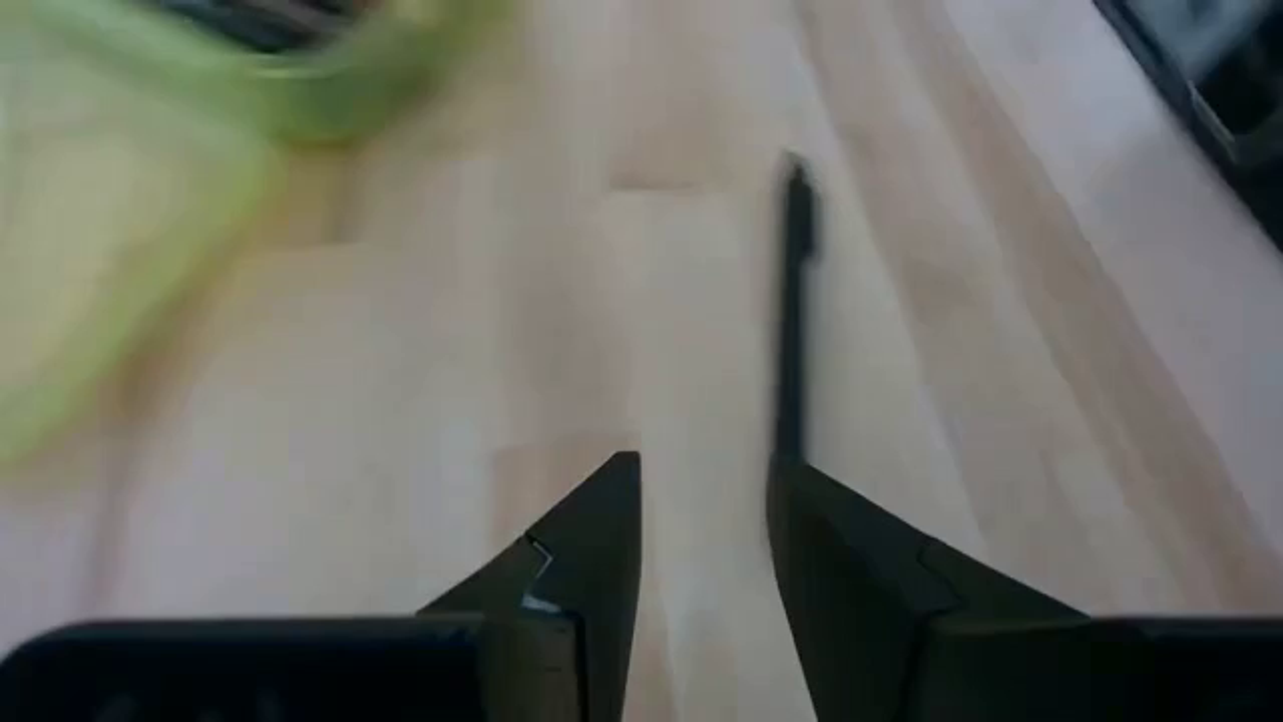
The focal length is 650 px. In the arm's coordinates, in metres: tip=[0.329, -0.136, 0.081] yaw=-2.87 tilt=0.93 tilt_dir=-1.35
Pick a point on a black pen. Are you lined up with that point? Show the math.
Black pen: at (790, 319)
Spot straight below the gripper: (665, 592)
Gap right in the picture ~ 0.041 m
Gap up in the picture ~ 0.083 m
Picture right, in the arm's axes = (cos(yaw), sin(yaw)) = (cos(-2.87), sin(-2.87)) = (-0.963, -0.268)
Picture up, in the arm's axes = (-sin(yaw), cos(yaw)) = (0.268, -0.963)
Move = gap right * picture right + gap up * picture up = 0.041 * (-0.963, -0.268) + 0.083 * (0.268, -0.963) = (-0.017, -0.091) m
New position = tip + move = (0.329, -0.136) + (-0.017, -0.091) = (0.312, -0.227) m
Length of the move = sqrt((-0.017)**2 + (-0.091)**2) = 0.093 m
Lined up (within 0.02 m)? 0.093 >= 0.02, so no
